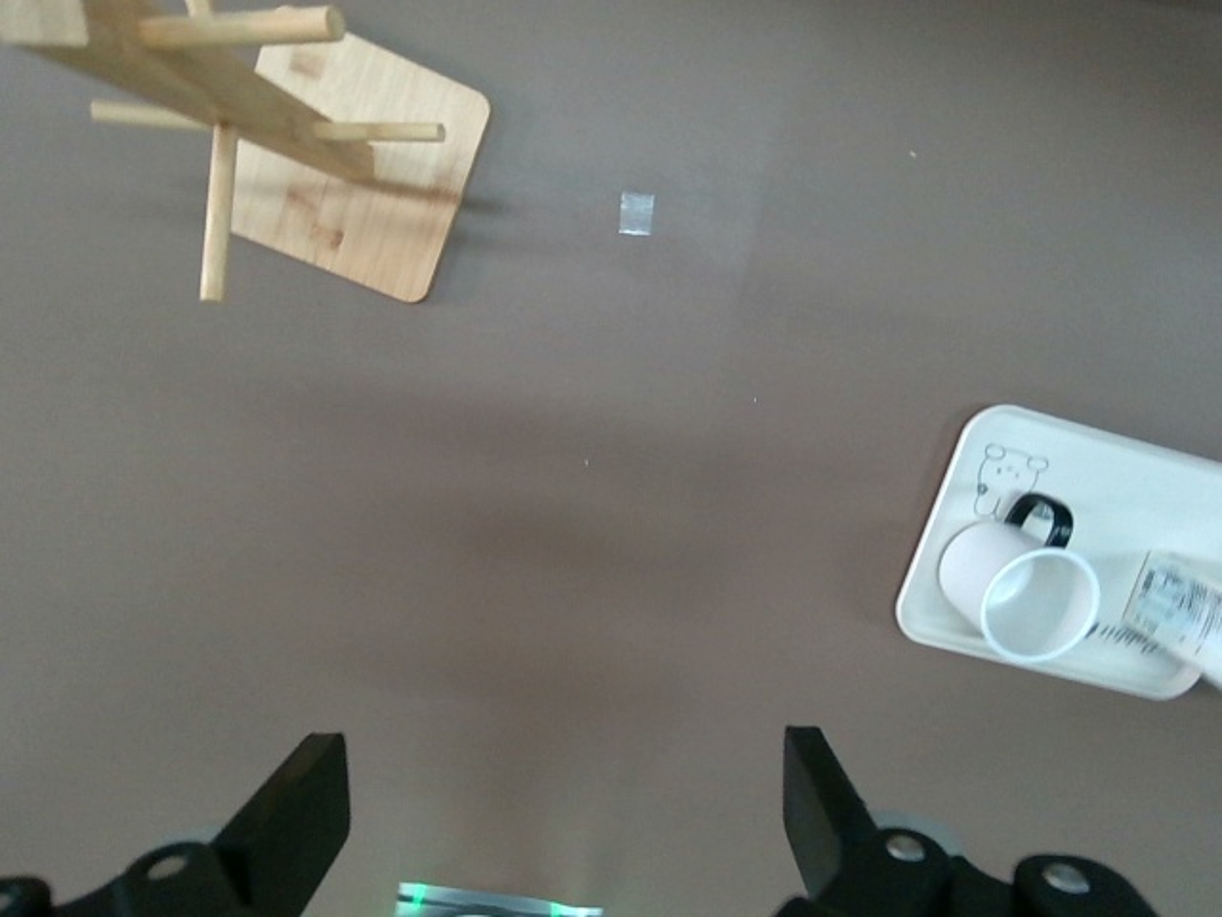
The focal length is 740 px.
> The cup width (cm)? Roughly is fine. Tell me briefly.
The cup measures 10cm across.
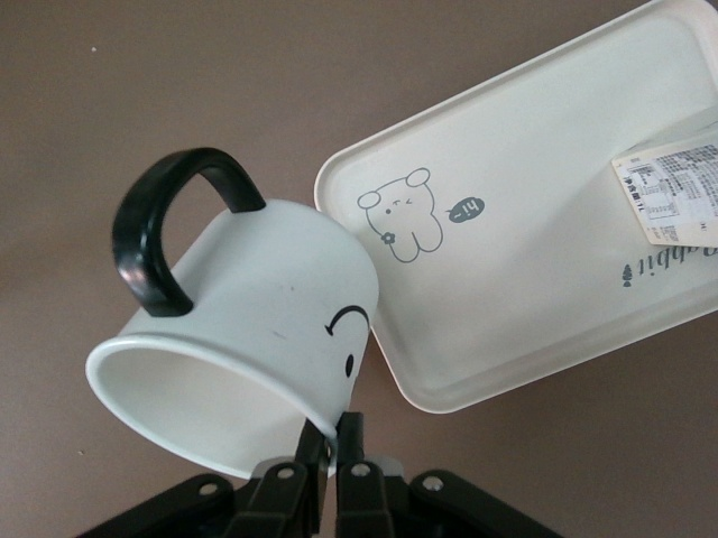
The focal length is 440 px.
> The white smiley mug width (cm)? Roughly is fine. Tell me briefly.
The white smiley mug measures 8cm across.
